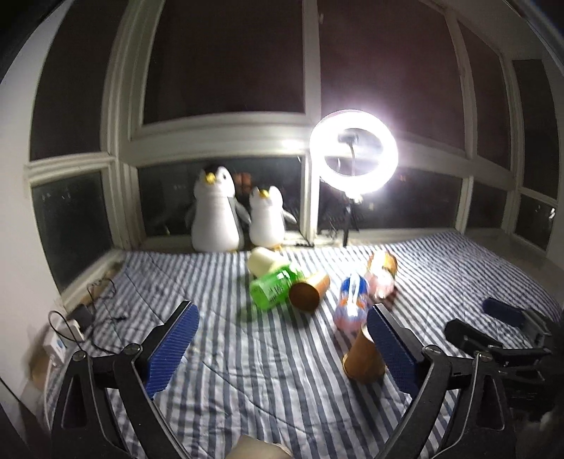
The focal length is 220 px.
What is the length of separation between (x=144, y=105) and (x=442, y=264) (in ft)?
4.024

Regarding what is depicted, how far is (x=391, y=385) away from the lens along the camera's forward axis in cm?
25.5

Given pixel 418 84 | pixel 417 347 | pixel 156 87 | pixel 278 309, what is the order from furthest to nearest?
pixel 418 84 > pixel 156 87 > pixel 278 309 > pixel 417 347

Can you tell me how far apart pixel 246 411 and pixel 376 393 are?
19.4cm

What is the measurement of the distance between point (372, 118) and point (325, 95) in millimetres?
275

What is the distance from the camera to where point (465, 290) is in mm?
456

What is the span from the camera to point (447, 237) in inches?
29.29

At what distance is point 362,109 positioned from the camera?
0.697 metres

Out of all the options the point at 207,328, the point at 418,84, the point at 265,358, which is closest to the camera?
the point at 265,358

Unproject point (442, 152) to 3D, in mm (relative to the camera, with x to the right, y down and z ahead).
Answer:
(737, -408, 742)

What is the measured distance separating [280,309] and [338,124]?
0.511m

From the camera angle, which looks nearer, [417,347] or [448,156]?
[417,347]

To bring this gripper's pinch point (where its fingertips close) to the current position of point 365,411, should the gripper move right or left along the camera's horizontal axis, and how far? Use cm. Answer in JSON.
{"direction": "right", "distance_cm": 11.6}

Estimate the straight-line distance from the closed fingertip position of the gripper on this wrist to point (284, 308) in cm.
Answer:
34.2

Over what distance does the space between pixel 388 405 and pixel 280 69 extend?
94.6 cm

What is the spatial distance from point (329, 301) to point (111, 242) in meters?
0.832

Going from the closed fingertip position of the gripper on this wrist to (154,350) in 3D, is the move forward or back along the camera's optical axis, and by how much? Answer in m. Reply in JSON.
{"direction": "back", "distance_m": 0.063}

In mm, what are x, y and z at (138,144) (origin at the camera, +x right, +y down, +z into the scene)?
(-529, -351, 604)

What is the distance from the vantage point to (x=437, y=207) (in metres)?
0.925

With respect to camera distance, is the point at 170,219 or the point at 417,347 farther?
the point at 170,219

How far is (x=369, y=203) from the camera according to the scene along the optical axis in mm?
875

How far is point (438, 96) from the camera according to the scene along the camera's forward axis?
0.682 metres

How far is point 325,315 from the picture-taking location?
16.96 inches

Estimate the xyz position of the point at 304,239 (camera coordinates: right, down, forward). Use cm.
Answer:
(8.0, -0.3, 83.6)

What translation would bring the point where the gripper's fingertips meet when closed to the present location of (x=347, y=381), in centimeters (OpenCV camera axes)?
(10.0, 18.3, 14.6)

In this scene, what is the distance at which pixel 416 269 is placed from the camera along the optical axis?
1.939 ft

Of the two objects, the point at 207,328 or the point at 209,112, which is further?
the point at 209,112
